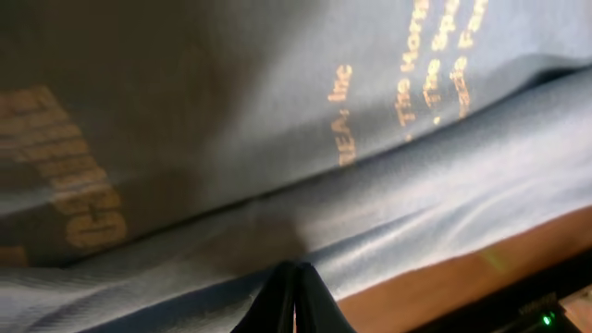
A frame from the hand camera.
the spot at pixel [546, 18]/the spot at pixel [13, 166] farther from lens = spot at pixel [546, 18]
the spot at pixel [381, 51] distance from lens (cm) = 7
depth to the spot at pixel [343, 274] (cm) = 11
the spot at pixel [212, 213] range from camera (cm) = 8
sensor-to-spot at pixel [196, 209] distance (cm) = 8
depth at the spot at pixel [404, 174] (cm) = 9
